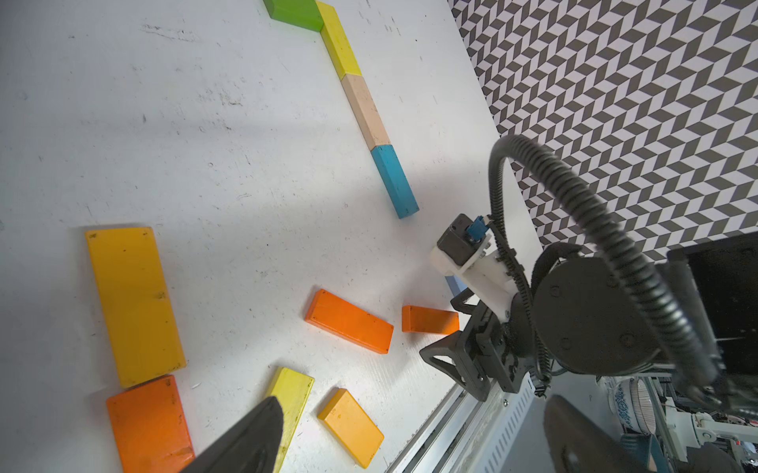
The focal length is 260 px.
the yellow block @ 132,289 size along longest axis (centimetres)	9.0
